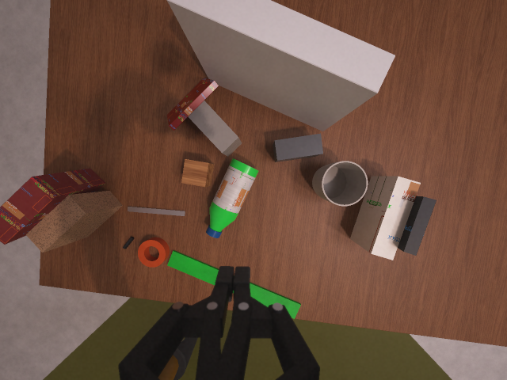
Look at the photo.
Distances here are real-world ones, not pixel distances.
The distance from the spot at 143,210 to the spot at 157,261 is 111 millimetres.
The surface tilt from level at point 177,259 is 0°.
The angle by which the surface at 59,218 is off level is 0°.
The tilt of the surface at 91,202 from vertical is 0°.
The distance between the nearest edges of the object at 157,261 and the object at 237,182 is 100 millimetres.
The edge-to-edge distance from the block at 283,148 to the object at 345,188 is 23 millimetres.
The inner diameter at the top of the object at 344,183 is 72 millimetres.
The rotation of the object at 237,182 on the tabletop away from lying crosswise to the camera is 64°.
